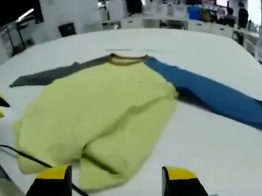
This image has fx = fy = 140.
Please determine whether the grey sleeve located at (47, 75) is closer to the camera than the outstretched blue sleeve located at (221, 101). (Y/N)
N.
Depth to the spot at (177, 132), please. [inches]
8.1
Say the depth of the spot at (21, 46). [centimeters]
451.7
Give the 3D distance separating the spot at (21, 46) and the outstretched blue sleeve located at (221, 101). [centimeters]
704.4
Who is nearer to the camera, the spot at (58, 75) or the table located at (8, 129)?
table located at (8, 129)
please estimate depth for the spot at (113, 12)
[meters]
2.235
